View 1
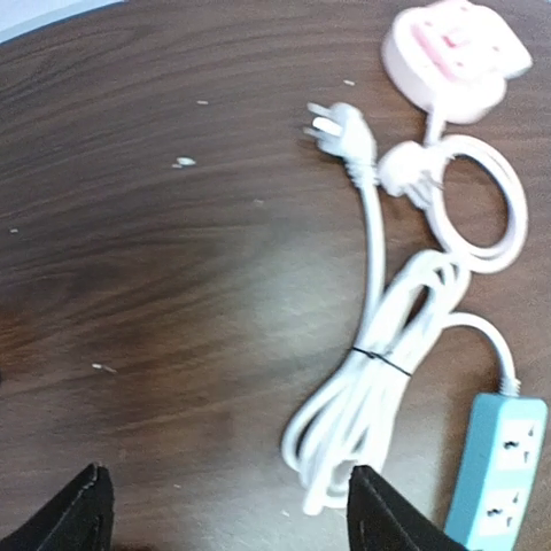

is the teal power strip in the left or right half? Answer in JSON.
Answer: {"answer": "right"}
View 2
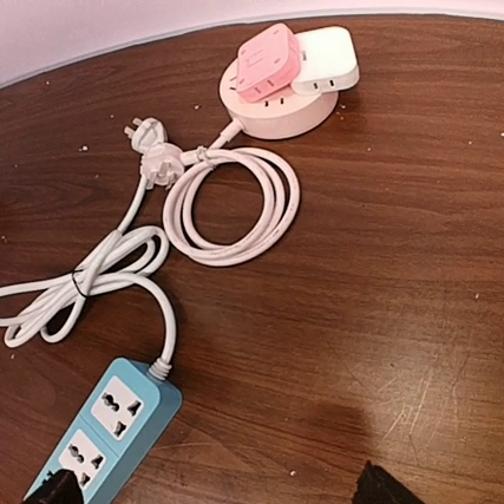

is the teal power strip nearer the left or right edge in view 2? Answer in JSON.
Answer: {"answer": "left"}
